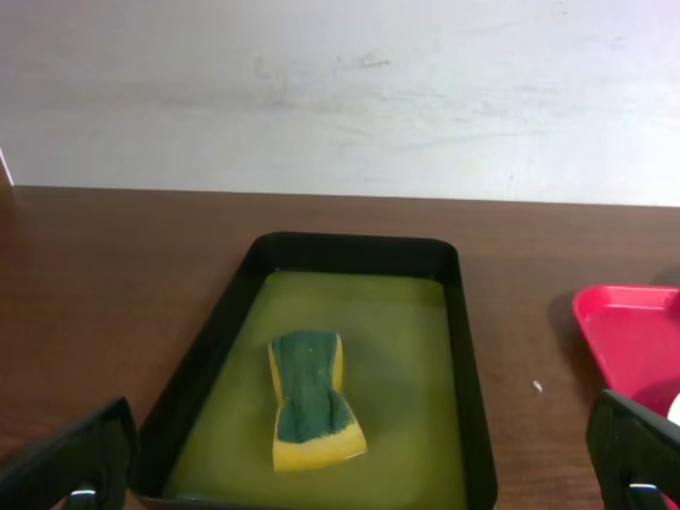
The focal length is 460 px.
the spot at pixel x=169, y=125 depth from viewpoint ... 24.2 in.
the spot at pixel x=374, y=391 depth value ... 12.7 in.
sensor-to-spot at pixel x=74, y=108 distance ... 24.4 in.
